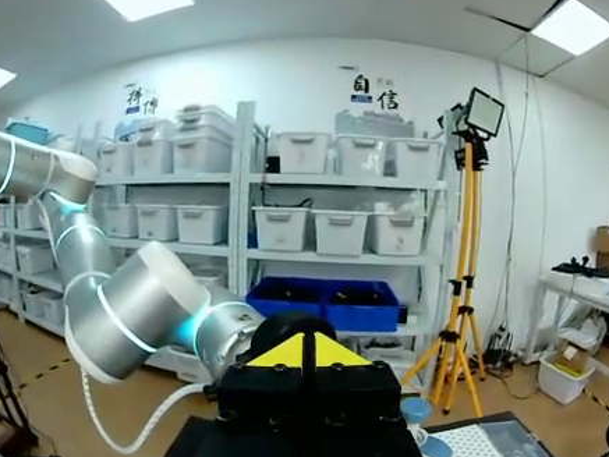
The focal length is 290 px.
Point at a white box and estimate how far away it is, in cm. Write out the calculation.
Position in the image: (279, 225)
Endpoints: (257, 228), (305, 230)
Size in the image = √((305 - 257)² + (230 - 228)²) = 48 px
Real size ≈ 25.1 cm
Depth = focal length · real size / size in the image = 290 · 25.1 / 48 = 151.6 cm
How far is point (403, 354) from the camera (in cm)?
169.9
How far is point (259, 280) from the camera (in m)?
2.007
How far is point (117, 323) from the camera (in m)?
0.239
